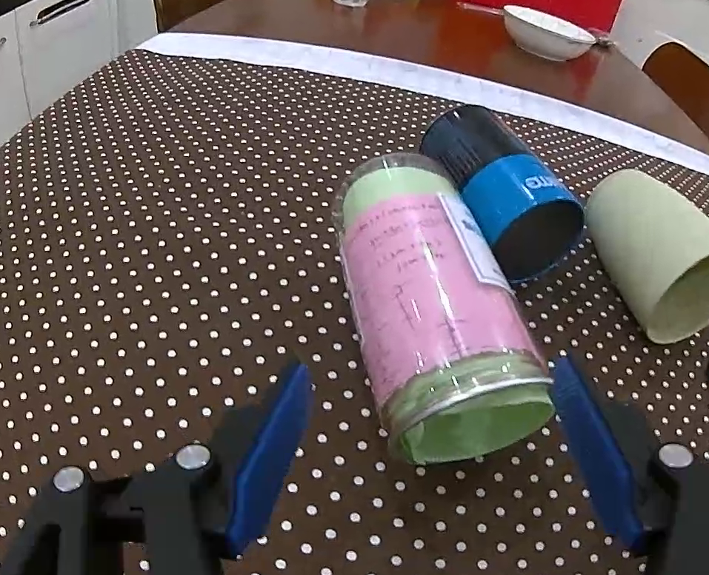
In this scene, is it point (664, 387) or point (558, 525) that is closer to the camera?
point (558, 525)

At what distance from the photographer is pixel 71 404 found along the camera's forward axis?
0.176 metres

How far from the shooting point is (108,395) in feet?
0.599

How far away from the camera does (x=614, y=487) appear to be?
0.067 meters

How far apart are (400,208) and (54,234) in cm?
21.5

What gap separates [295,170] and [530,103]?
305 mm

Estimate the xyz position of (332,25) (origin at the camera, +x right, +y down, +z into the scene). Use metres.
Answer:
(-0.043, -0.364, 0.566)

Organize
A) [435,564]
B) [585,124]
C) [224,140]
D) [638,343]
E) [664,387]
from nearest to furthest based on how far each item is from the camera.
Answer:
[435,564], [664,387], [638,343], [224,140], [585,124]

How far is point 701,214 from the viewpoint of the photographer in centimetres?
21.0

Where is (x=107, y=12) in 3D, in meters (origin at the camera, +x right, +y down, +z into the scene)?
(-0.836, -0.833, 1.111)

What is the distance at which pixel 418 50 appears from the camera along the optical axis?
528 millimetres

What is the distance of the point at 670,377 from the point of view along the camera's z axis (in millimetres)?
221

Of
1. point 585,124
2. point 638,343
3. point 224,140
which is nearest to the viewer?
point 638,343

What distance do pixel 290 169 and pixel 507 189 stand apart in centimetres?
15.6

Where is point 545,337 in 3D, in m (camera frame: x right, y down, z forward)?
(0.104, 0.029, 0.235)

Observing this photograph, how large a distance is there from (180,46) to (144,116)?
18.0cm

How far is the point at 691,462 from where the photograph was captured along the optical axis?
0.203ft

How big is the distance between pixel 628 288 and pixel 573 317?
0.038m

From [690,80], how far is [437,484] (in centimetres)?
109.5

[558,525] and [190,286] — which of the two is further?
[190,286]

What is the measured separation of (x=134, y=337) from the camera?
0.672ft

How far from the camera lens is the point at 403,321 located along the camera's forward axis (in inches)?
6.33

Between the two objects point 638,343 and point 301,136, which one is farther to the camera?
point 301,136
